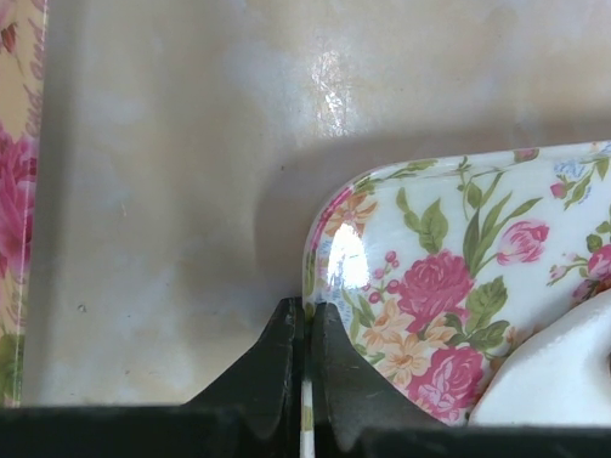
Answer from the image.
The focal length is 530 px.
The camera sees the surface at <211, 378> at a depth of 14.9 cm.
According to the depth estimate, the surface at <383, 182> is 14.2 cm from the camera.
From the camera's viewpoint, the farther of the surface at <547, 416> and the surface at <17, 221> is the surface at <547, 416>.
